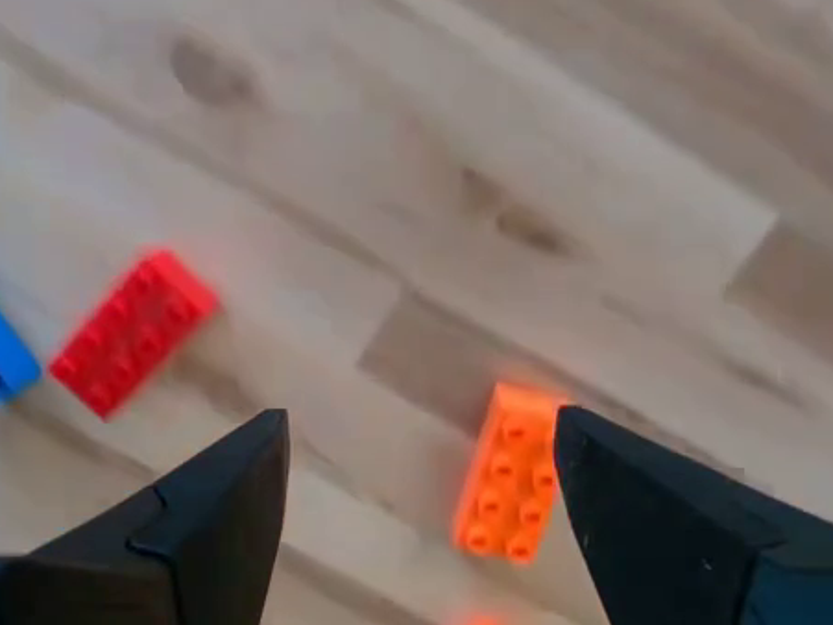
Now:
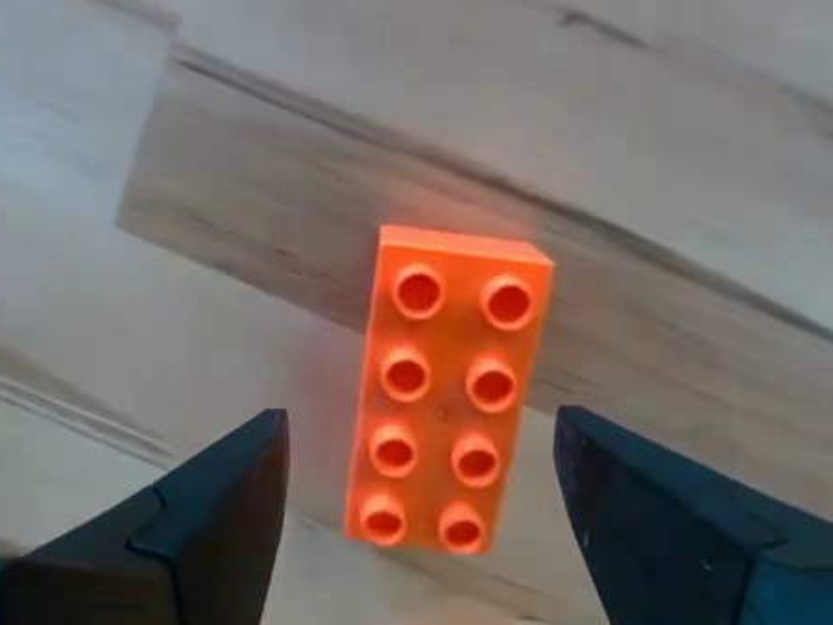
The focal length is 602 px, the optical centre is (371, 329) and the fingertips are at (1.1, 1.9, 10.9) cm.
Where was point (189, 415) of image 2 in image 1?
[374, 473]
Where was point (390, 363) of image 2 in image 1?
[494, 460]
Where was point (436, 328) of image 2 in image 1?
[520, 448]
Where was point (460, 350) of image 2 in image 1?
[530, 460]
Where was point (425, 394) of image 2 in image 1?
[510, 480]
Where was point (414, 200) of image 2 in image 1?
[513, 375]
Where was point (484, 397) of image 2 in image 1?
[539, 485]
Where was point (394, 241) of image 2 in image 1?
[502, 397]
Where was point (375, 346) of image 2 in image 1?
[489, 450]
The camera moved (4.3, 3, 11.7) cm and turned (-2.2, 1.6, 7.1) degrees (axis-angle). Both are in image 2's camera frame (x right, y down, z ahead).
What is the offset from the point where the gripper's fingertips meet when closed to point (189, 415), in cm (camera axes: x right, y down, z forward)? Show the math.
Match in image 1: (374, 473)
Lens distortion: small
Without the rotation = (374, 473) rotated by (2.2, -1.6, -7.1) degrees = (373, 448)
Parallax in x = 373 - 189 = 184 px
Pixels from centre = 373 - 371 = 2 px
Depth = (focal length * move right - pixels from centre * move ahead) / parallax = (602 * 4.3 - 2 * 11.7) / 184 = (2588.6 - 23.4) / 184 = 2565.2 / 184 = 13.9 cm
Right of the camera = (x - centre x) * depth / focal length = (189 - 371) * 13.9 / 602 = -4.2 cm
Down from the camera = (y - centre y) * depth / focal length = (415 - 329) * 13.9 / 602 = 2.0 cm
From the fingertips = (right, down, depth) - fingertips = (-4.2, 2.0, 13.9) - (1.1, 1.9, 10.9) = (-5.3, 0.1, 3.0) cm
Between the fingers? no
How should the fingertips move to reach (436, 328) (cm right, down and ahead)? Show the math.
Match in image 1: (520, 448)
Lens distortion: small
Without the rotation = (520, 448) rotated by (2.2, -1.6, -7.1) degrees = (513, 406)
Parallax in y = 406 - 328 = 78 px
Pixels from centre = 406 - 329 = 77 px
Depth = (focal length * move down - pixels from centre * move ahead) / parallax = (602 * 3 - 77 * 11.7) / 78 = (1806 - 900.9) / 78 = 905.1 / 78 = 11.6 cm
Right of the camera = (x - centre x) * depth / focal length = (436 - 371) * 11.6 / 602 = 1.3 cm
Down from the camera = (y - centre y) * depth / focal length = (328 - 329) * 11.6 / 602 = 0.0 cm
From the fingertips = (right, down, depth) - fingertips = (1.3, 0.0, 11.6) - (1.1, 1.9, 10.9) = (0.2, -1.9, 0.7) cm
Between the fingers? maybe
